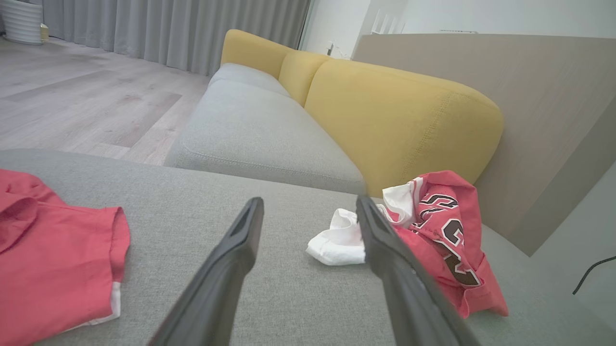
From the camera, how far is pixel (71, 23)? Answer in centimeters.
approximately 259.0 cm

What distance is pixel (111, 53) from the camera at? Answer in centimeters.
approximately 273.7 cm

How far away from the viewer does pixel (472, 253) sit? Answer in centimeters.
approximately 32.1 cm

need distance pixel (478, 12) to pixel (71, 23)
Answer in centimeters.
approximately 409.0 cm

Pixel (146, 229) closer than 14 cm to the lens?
no

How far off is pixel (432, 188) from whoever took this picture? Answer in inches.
approximately 13.8 in

